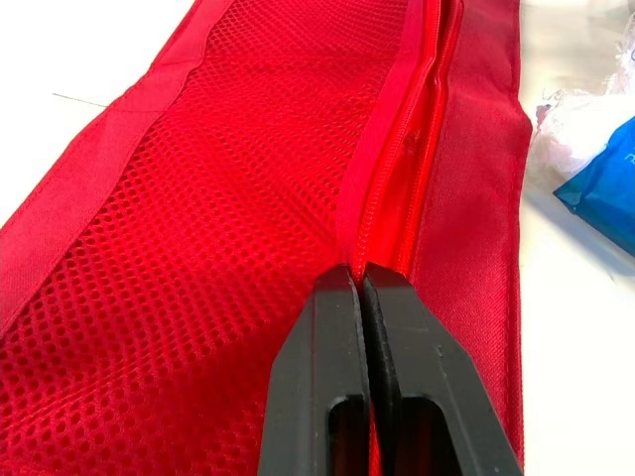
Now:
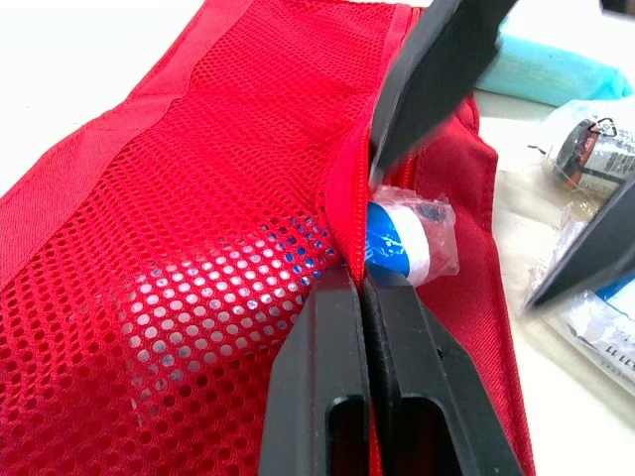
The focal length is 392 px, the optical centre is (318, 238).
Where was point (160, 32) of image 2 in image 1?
out of view
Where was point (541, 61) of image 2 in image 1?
out of view
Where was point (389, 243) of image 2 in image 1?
moved
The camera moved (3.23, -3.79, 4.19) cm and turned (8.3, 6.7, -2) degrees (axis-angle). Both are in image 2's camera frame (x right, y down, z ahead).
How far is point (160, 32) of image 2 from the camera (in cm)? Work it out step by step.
Match in image 1: out of view, so can't triangulate
Depth by eye ≈ 21.2 cm
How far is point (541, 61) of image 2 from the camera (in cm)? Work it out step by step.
Match in image 1: out of view, so can't triangulate
Depth by eye ≈ 20.6 cm
